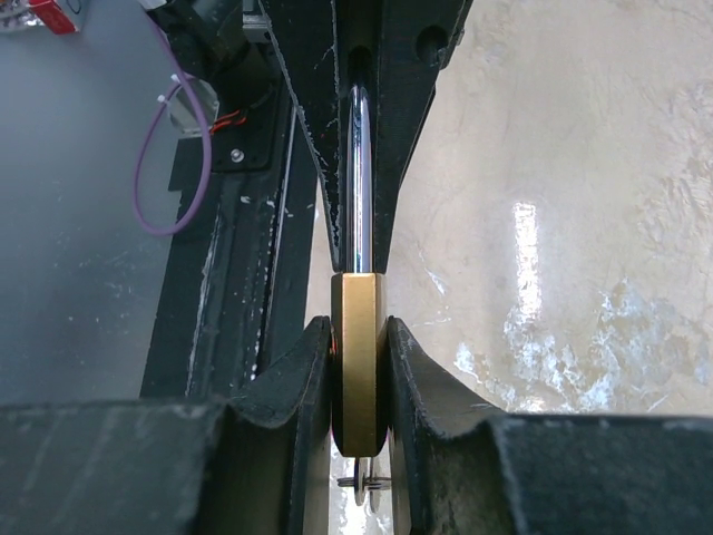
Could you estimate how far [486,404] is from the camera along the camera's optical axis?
79 mm

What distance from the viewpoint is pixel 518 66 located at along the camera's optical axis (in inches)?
17.03

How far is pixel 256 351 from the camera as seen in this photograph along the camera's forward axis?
0.393 metres

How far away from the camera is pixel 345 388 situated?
0.355 ft

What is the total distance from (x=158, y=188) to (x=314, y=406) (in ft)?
1.527

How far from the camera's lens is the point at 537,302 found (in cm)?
35.6

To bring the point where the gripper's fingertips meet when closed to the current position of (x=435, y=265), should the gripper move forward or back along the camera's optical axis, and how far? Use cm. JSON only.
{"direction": "forward", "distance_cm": 23.6}

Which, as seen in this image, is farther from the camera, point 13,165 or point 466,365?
point 13,165

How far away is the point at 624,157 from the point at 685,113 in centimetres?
6.8

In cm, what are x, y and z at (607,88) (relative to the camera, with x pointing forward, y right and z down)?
(40.4, 22.6, -17.3)

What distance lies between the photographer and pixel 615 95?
40.0 centimetres

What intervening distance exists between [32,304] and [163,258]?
15.6cm

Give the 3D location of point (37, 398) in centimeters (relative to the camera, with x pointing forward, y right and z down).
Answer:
(42.1, -31.9, 12.1)

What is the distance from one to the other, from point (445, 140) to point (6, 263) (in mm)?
498

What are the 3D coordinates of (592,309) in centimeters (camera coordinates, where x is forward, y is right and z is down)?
(34.5, 18.0, 2.8)

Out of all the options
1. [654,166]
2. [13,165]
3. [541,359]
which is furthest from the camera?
[13,165]

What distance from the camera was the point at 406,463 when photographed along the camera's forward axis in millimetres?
74

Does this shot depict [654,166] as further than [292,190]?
No

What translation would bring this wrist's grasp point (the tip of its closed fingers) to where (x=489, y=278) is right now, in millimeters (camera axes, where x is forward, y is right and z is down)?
(222, 107, -15)

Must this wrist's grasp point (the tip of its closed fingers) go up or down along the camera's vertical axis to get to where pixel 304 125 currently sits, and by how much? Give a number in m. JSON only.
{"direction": "up", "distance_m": 0.060}

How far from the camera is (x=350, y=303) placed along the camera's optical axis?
10.9 cm

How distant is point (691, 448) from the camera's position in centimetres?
3.2

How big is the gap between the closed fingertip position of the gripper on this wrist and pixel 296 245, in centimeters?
28.6

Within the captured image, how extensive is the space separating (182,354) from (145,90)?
338mm

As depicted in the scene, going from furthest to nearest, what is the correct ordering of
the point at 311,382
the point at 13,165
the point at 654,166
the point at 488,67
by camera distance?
the point at 13,165, the point at 488,67, the point at 654,166, the point at 311,382

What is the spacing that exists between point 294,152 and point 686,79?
37.3cm

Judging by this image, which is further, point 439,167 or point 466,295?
point 439,167
